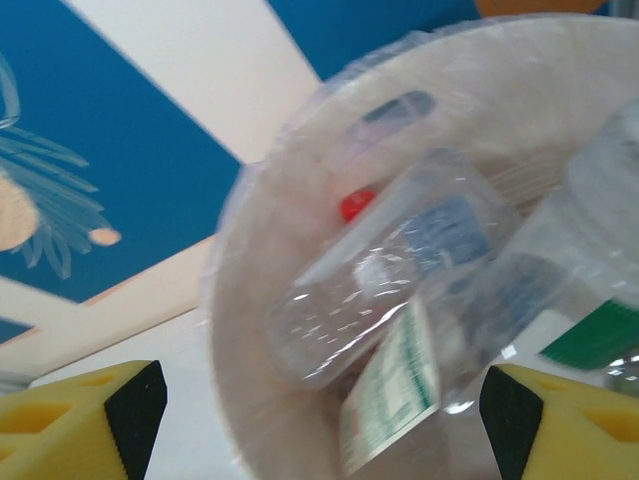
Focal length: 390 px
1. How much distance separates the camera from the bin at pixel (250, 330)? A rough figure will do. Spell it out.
nine inches
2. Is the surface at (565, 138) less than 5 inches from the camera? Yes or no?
no
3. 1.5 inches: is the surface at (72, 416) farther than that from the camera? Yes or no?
yes
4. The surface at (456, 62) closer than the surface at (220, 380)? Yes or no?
no
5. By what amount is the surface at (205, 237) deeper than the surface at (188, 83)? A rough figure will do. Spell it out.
seven inches
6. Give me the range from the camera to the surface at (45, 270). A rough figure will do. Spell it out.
twenty-two inches
